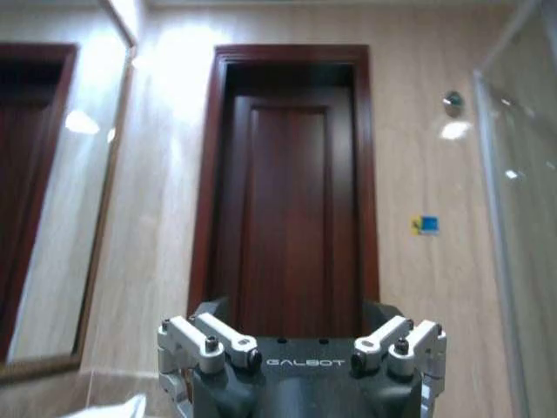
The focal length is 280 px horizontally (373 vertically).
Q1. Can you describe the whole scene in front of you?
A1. I'm facing a closed dark reddish-brown door set in a beige wall, in what looks like a bathroom. There is a framed mirror on the left and a glass panel on the right, with a small blue and yellow item on the wall beside the door. My gripper is visible at the bottom of the view.

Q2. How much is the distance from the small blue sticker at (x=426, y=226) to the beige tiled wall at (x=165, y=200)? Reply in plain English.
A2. Looks like 118 cm.

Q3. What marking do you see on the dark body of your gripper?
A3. It has the word GALBOT written on it in light letters.

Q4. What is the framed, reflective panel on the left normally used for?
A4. It is a mirror, normally used for seeing your own reflection.

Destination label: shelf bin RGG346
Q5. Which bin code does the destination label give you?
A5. RGG346

